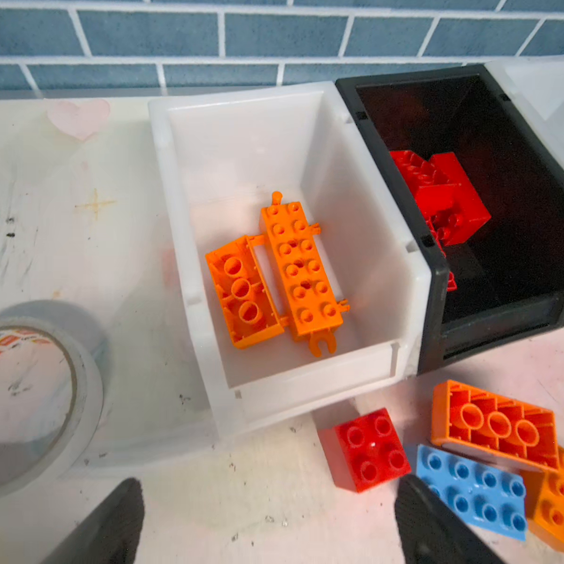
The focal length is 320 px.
Would light from a torch held at the red four-stud brick @ (367, 449) have to travel left or right across the picture to reach the light blue eight-stud brick @ (472, 492)? Answer: right
To separate the light blue eight-stud brick @ (472, 492) from the red four-stud brick @ (367, 449) by inserting the gripper between them, on which side of the red four-stud brick @ (367, 449) does it enter in the image, right or left? Answer: right
